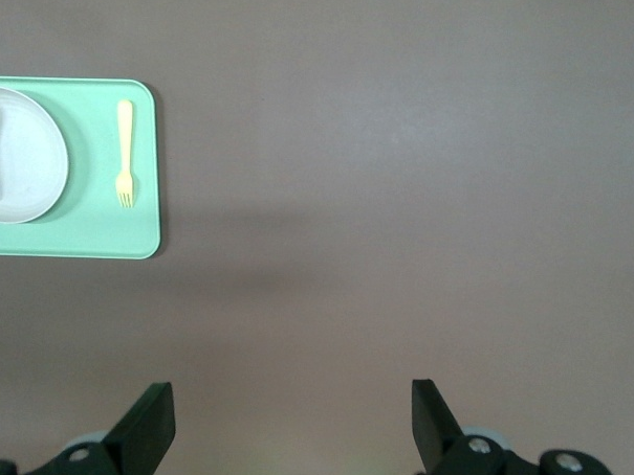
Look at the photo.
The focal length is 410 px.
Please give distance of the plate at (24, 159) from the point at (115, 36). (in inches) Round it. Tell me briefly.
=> Around 9 inches.
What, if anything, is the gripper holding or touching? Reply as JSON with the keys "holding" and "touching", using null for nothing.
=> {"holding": null, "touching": null}
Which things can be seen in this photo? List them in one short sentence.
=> A mint green tray, a white plate, a pale yellow fork and two dark gripper fingers are in view on a plain surface.
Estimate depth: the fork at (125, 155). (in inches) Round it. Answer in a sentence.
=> That's 24 inches.
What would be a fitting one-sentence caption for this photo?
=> A robot gripper is open above a plain grey-brown surface with a table setting at its upper left.
